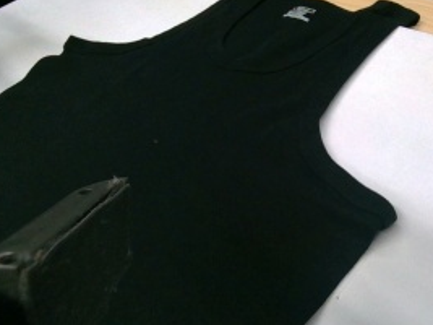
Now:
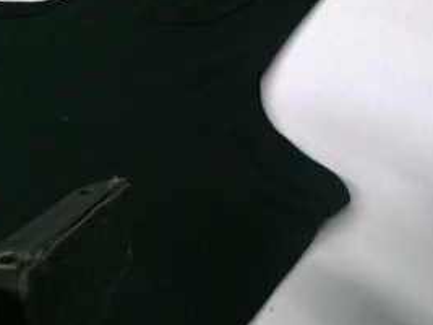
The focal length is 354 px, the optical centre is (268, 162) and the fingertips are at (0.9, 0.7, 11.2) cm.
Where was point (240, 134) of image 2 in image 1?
[306, 163]
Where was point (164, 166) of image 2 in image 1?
[244, 185]
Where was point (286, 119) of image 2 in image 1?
[342, 154]
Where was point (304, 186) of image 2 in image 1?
[361, 206]
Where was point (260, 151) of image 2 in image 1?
[323, 178]
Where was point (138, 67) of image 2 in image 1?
[214, 104]
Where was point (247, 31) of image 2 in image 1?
[305, 82]
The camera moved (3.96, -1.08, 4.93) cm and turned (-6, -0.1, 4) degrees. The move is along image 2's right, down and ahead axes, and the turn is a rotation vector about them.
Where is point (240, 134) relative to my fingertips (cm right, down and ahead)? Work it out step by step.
Match in image 1: (306, 163)
Lens distortion: small
Without the rotation = (306, 163) rotated by (6, 0.1, -4) degrees = (306, 123)
Disparity in x = 306 - 240 = 66 px
Pixels from centre = 306 - 268 = 38 px
Depth = (focal length * move right - pixels from centre * move ahead) / disparity = (354 * 3.96 - 38 * 4.93) / 66 = (1401.84 - 187.34) / 66 = 1214.5 / 66 = 18.4 cm
Right of the camera = (x - centre x) * depth / focal length = (240 - 268) * 18.4 / 354 = -1.5 cm
Down from the camera = (y - centre y) * depth / focal length = (134 - 162) * 18.4 / 354 = -1.5 cm
Offset = (right, down, depth) - fingertips = (-1.5, -1.5, 18.4) - (0.9, 0.7, 11.2) = (-2.4, -2.2, 7.2) cm
Between the fingers? no
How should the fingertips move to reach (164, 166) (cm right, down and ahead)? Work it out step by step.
Match in image 1: (244, 185)
Lens distortion: small
Without the rotation = (244, 185) rotated by (6, 0.1, -4) degrees = (245, 150)
Disparity in x = 245 - 164 = 81 px
Pixels from centre = 245 - 268 = -23 px
Depth = (focal length * move right - pixels from centre * move ahead) / disparity = (354 * 3.96 - (-23) * 4.93) / 81 = (1401.84 - (-113.39)) / 81 = 1515.23 / 81 = 18.7 cm
Right of the camera = (x - centre x) * depth / focal length = (164 - 268) * 18.7 / 354 = -5.5 cm
Down from the camera = (y - centre y) * depth / focal length = (166 - 162) * 18.7 / 354 = 0.2 cm
Offset = (right, down, depth) - fingertips = (-5.5, 0.2, 18.7) - (0.9, 0.7, 11.2) = (-6.4, -0.5, 7.5) cm
Between the fingers? no
